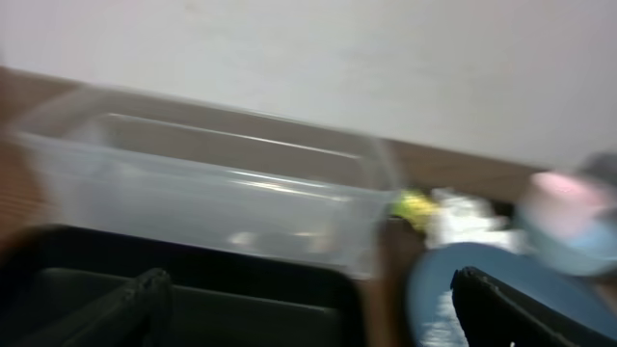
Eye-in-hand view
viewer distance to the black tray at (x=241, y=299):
265 mm
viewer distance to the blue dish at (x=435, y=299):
295 mm
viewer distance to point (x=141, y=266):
259 mm
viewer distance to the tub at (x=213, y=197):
257 mm
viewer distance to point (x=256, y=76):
574 mm
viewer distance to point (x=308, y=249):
297 mm
